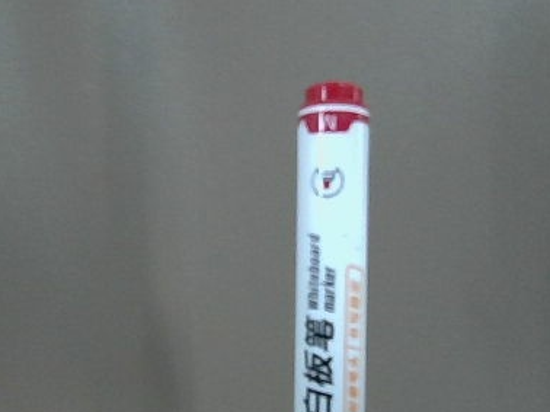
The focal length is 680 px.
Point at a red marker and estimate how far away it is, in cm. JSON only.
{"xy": [332, 115], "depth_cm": 11.5}
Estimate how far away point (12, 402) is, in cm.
23.1
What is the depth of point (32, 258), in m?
0.233
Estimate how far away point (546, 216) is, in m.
0.244
